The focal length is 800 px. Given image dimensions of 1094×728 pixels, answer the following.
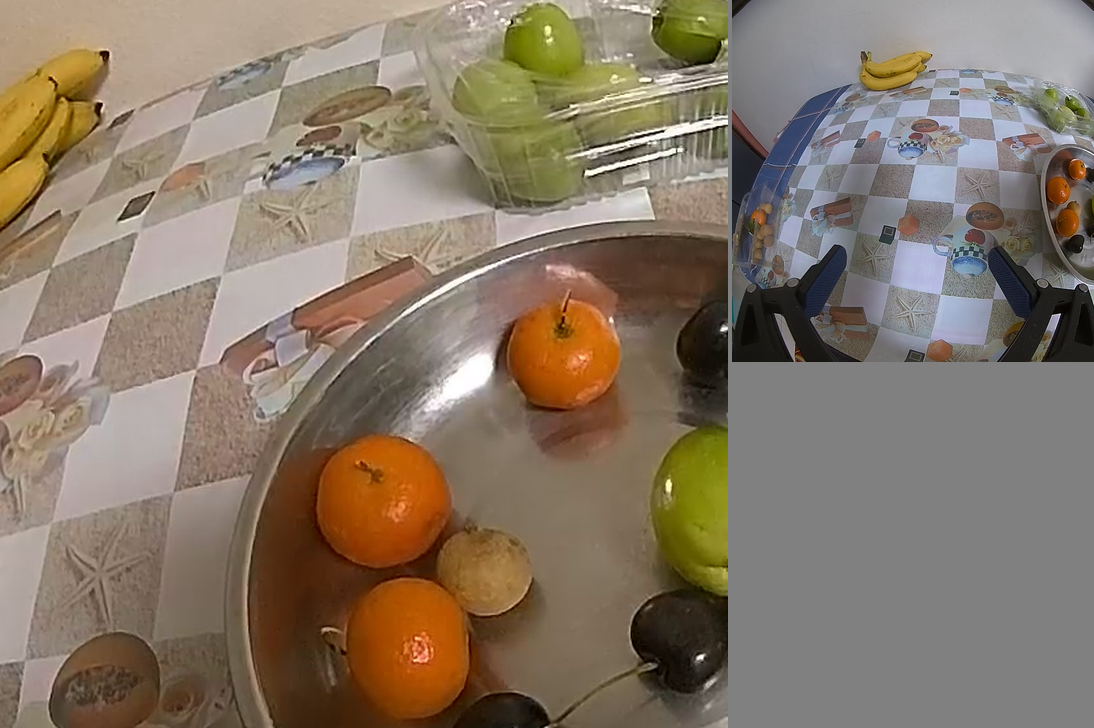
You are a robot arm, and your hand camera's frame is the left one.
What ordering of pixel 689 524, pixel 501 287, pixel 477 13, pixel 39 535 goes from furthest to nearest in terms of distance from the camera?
pixel 477 13 → pixel 39 535 → pixel 501 287 → pixel 689 524

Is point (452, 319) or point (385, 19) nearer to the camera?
point (452, 319)

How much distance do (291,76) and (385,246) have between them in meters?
0.224

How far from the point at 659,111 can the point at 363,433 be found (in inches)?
6.96

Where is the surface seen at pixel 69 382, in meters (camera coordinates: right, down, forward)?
(-0.148, 0.002, 0.381)

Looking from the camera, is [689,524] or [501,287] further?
[501,287]

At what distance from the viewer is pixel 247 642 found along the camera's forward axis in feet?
0.690

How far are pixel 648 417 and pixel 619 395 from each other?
0.014 m

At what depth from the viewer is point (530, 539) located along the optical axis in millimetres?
234

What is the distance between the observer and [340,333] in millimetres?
326

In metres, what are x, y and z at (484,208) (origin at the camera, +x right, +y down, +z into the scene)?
(0.050, -0.070, 0.353)

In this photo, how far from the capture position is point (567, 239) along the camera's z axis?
270 millimetres

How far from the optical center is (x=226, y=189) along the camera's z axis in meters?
0.439

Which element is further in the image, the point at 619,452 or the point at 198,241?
the point at 198,241

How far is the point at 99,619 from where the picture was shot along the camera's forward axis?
0.916 ft

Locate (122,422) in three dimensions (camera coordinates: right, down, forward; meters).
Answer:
(-0.107, 0.021, 0.342)

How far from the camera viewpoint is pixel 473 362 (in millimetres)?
278

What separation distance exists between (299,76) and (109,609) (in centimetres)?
36.3

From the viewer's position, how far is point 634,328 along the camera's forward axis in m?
0.268

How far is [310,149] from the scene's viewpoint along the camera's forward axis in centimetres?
43.6

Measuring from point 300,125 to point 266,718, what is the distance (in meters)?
0.354

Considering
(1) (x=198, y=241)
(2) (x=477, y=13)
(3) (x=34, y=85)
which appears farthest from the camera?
(3) (x=34, y=85)

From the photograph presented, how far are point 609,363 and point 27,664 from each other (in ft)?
0.795
